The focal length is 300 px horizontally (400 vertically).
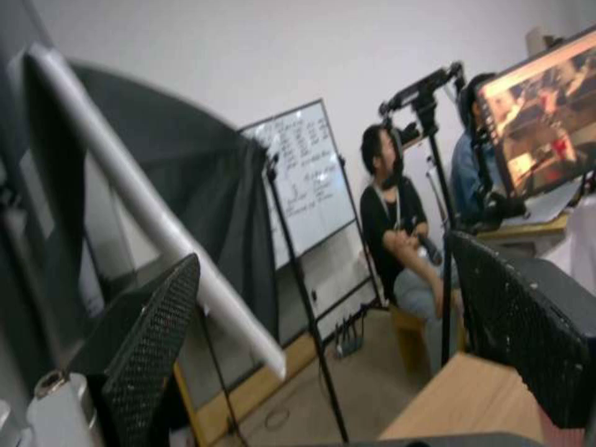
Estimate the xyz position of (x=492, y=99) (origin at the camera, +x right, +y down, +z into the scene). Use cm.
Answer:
(54.7, -26.2, 85.3)

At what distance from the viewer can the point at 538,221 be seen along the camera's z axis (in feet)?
2.923

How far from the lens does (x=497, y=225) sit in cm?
97.8

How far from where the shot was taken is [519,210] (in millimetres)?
940

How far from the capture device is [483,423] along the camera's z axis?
22.17 inches

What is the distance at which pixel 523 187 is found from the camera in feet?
2.853

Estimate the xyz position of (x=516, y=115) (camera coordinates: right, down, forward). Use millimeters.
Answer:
(608, -224, 839)

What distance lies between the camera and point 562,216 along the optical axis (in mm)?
857

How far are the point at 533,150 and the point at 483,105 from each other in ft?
0.529

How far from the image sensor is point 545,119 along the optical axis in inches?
32.82

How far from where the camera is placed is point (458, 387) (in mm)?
660

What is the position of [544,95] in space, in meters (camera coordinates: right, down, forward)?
(0.668, -0.261, 0.820)

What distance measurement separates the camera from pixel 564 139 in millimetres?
821
